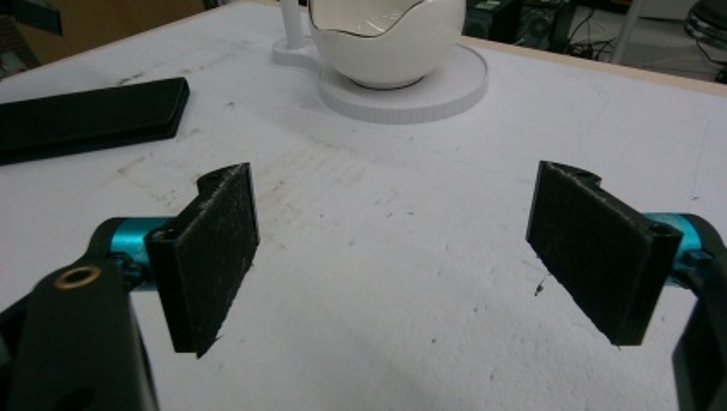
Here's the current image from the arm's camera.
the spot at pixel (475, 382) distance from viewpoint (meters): 0.159
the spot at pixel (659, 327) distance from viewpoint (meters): 0.169
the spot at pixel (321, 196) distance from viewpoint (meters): 0.255
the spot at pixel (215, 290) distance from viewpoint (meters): 0.084
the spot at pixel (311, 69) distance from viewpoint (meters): 0.409
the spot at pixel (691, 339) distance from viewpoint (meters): 0.063
